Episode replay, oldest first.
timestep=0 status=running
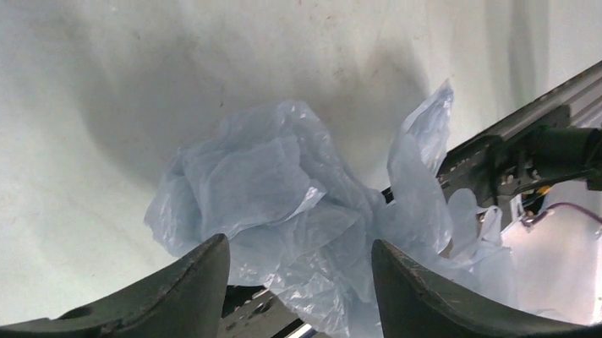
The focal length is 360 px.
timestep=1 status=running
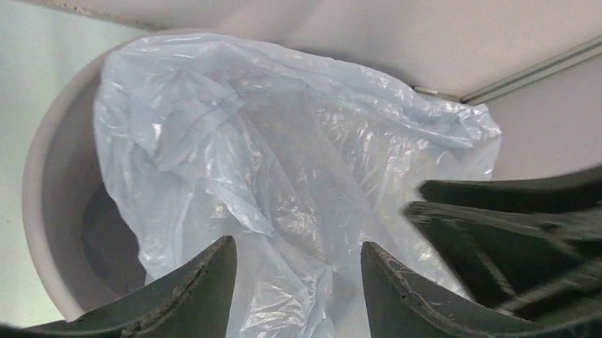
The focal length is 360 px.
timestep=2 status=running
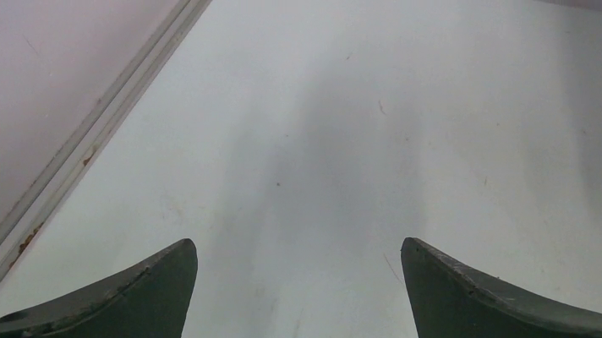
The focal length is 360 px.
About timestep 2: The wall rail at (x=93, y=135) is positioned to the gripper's left.
